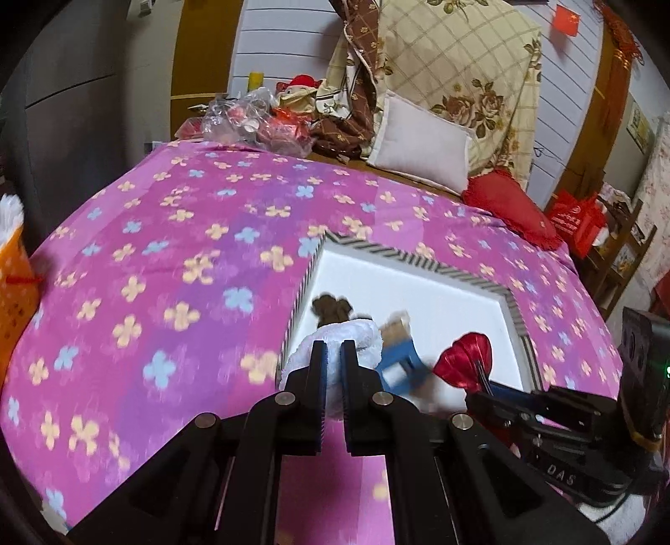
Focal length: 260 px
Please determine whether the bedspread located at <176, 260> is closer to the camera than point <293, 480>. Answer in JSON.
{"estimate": false}
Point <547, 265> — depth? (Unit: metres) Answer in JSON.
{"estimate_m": 0.577}
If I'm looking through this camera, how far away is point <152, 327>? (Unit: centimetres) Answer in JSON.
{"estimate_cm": 23.3}
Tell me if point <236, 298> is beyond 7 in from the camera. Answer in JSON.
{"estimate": true}
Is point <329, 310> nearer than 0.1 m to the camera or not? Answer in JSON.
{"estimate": false}
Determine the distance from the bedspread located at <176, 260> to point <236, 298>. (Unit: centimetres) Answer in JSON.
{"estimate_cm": 11.6}
